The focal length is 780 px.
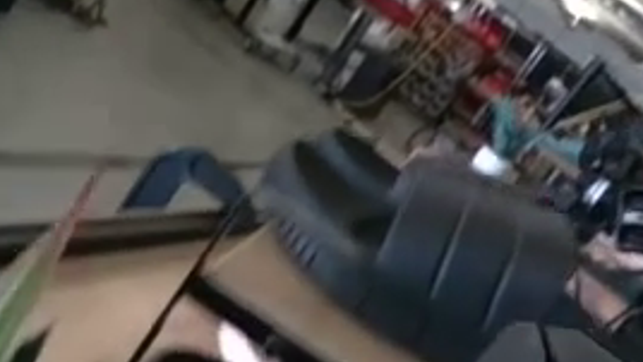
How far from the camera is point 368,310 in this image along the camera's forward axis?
0.307 m

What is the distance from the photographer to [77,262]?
523mm

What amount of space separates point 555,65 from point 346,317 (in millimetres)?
5172

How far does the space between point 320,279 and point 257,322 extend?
35 mm

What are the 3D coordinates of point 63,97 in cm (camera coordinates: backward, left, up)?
(-349.7, 102.8, 33.7)

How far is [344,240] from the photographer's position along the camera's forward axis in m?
0.312

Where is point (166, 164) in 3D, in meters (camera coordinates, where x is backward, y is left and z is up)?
(-0.729, 0.131, 0.013)

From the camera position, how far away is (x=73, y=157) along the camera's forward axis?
308.0cm

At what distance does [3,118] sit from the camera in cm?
302.5

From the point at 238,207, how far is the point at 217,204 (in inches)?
0.77

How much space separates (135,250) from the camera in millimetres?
582

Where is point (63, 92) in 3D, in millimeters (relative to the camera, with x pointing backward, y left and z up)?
(-3548, 1043, 361)

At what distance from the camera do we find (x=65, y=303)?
47.6 centimetres

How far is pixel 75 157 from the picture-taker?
3.091 metres

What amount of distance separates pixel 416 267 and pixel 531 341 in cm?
21.5

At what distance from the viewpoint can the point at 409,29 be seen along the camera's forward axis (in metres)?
5.472

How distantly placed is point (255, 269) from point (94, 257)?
25.9 cm
